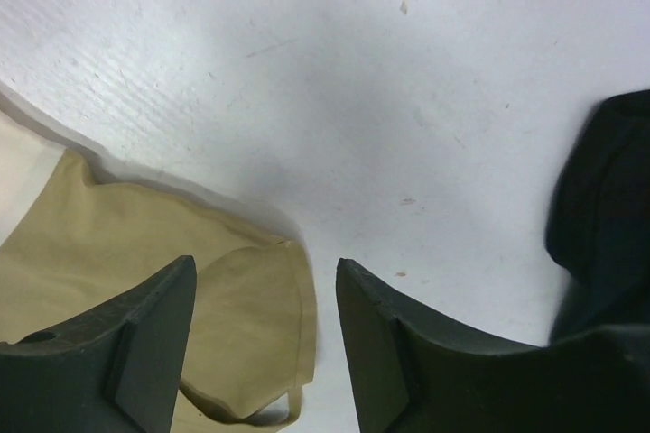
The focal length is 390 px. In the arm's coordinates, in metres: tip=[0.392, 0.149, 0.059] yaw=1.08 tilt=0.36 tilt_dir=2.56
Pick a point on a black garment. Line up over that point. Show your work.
Black garment: at (603, 220)
Where the gripper would land: (262, 206)
Error right in the picture ≈ 0.165 m
Error up in the picture ≈ -0.005 m
Picture right, in the arm's axes = (cos(yaw), sin(yaw)) = (cos(1.08), sin(1.08)) = (0.471, 0.882)
Picture up, in the arm's axes = (-sin(yaw), cos(yaw)) = (-0.882, 0.471)
Move = error right × picture right + error up × picture up = 0.165 × (0.471, 0.882) + (-0.005) × (-0.882, 0.471) = (0.082, 0.143) m
New position = tip + move = (0.392, 0.149) + (0.082, 0.143) = (0.474, 0.292) m
Distance to move = √(0.082² + 0.143²) = 0.165 m
Lined up already (within 0.02 m)? 0.165 ≥ 0.02, so no
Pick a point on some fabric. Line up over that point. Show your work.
Fabric: at (88, 234)
Where the gripper would land: (262, 206)
Error right in the picture ≈ -0.087 m
Error up in the picture ≈ -0.015 m
Picture right, in the arm's axes = (cos(yaw), sin(yaw)) = (cos(1.08), sin(1.08)) = (0.471, 0.882)
Picture up, in the arm's axes = (-sin(yaw), cos(yaw)) = (-0.882, 0.471)
Move = error right × picture right + error up × picture up = -0.087 × (0.471, 0.882) + (-0.015) × (-0.882, 0.471) = (-0.028, -0.084) m
New position = tip + move = (0.392, 0.149) + (-0.028, -0.084) = (0.364, 0.065) m
Distance to move = √((-0.028)² + (-0.084)²) = 0.089 m
Lined up already (within 0.02 m)? 0.089 ≥ 0.02, so no
